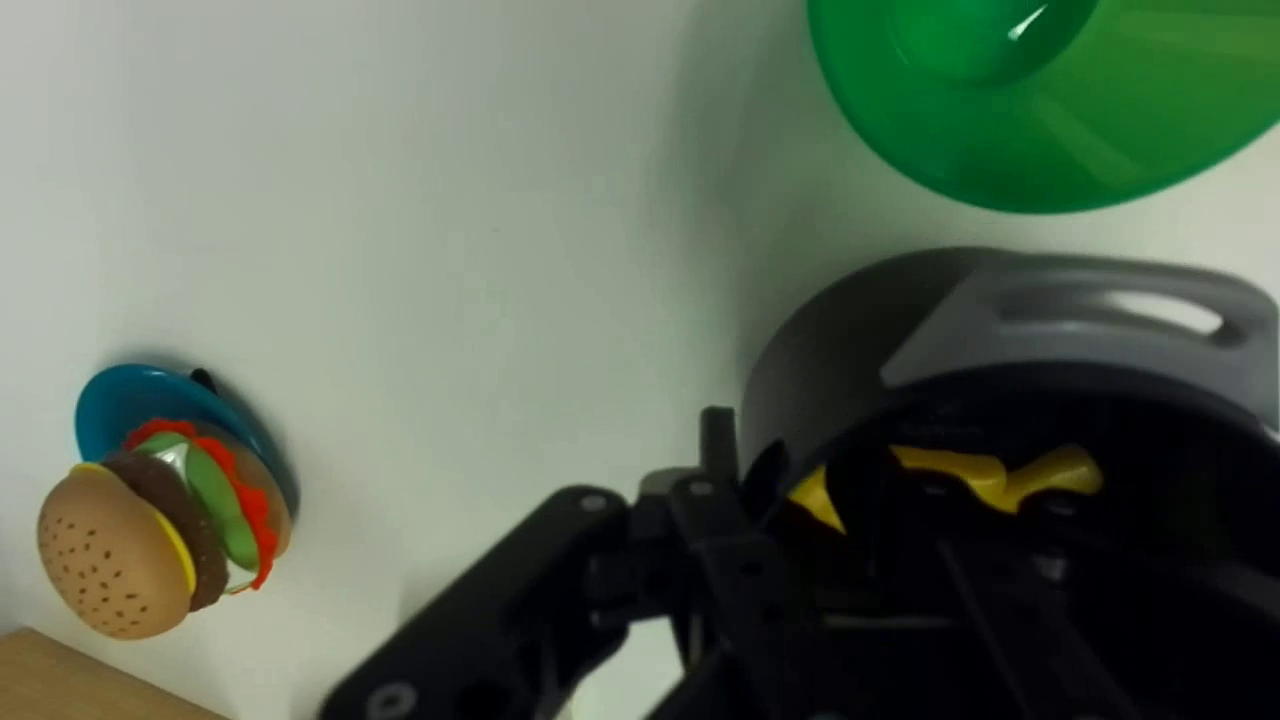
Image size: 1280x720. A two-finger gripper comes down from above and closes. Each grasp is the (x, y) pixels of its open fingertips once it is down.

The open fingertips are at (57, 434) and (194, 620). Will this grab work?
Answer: Yes

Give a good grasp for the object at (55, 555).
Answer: [[57, 472], [261, 596]]

